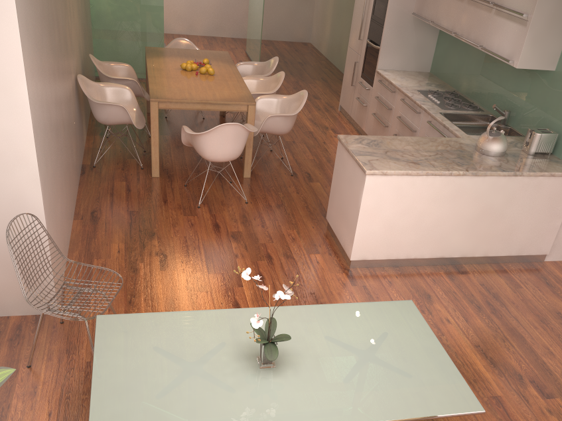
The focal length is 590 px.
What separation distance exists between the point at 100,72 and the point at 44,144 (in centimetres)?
315

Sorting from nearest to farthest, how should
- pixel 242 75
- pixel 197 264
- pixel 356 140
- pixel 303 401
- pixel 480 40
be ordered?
1. pixel 303 401
2. pixel 197 264
3. pixel 356 140
4. pixel 480 40
5. pixel 242 75

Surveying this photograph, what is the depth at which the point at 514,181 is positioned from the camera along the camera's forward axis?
482 cm

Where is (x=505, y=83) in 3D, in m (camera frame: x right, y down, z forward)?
(2.24, -1.26, 5.99)

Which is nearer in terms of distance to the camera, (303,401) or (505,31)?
(303,401)

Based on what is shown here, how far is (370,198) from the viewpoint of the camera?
15.1ft

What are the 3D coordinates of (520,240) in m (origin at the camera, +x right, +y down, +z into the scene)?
(2.11, 0.27, 5.14)

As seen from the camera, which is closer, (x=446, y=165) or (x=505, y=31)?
(x=446, y=165)

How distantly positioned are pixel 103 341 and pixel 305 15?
1072 cm

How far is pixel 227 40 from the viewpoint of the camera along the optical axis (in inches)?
479

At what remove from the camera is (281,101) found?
6610mm

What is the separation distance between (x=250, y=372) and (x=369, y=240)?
219 centimetres

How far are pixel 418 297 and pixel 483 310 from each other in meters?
0.51

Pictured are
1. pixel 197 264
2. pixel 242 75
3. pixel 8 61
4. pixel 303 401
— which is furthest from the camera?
pixel 242 75

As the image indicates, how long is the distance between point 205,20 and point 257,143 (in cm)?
584

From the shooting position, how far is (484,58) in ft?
20.9

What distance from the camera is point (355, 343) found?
10.3 feet

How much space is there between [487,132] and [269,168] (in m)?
2.48

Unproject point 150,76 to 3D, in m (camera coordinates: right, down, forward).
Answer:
(-1.37, -1.40, 6.40)

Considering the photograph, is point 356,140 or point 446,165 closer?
point 446,165

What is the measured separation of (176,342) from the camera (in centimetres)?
301

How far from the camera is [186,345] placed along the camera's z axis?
3.00m

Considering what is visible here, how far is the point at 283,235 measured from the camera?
17.4ft
